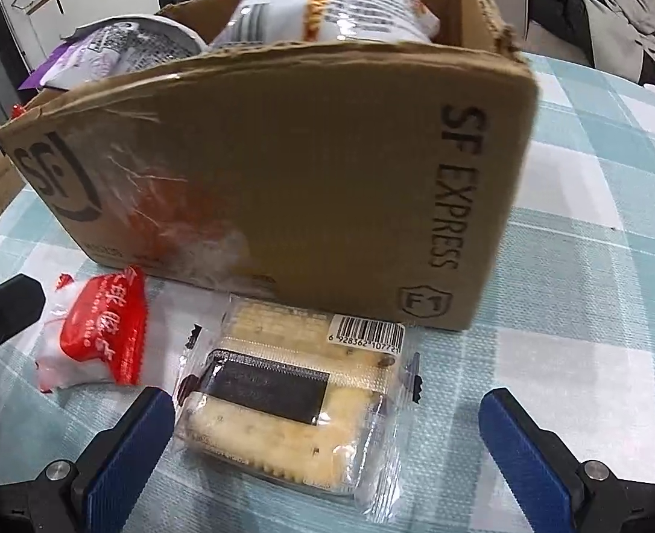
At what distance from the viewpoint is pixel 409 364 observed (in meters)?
0.118

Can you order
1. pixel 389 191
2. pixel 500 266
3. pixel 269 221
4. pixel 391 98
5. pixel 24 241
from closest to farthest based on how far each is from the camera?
pixel 391 98
pixel 389 191
pixel 269 221
pixel 500 266
pixel 24 241

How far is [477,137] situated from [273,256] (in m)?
0.077

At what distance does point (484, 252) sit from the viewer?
0.091 metres

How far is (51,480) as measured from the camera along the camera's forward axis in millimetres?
54

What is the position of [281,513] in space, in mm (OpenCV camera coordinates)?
(-14, 74, 92)

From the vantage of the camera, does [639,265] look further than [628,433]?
Yes

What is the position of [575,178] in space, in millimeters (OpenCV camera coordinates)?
(138, -51, 170)

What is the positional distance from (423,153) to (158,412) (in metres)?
0.099

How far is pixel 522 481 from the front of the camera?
0.238 feet

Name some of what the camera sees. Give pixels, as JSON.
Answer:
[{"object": "clear cracker packet", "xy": [292, 404]}, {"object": "open cardboard SF box", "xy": [280, 174]}, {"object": "red-and-white snack packet", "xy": [99, 337]}, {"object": "white bag", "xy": [334, 5]}]

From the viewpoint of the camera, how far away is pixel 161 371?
0.474 ft

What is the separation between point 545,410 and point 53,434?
226 mm

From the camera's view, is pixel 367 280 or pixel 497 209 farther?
pixel 367 280

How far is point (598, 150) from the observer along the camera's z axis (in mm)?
187

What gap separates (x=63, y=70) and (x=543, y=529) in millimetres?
214

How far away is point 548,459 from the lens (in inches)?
2.57

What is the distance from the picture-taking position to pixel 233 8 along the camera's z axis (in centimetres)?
18.2
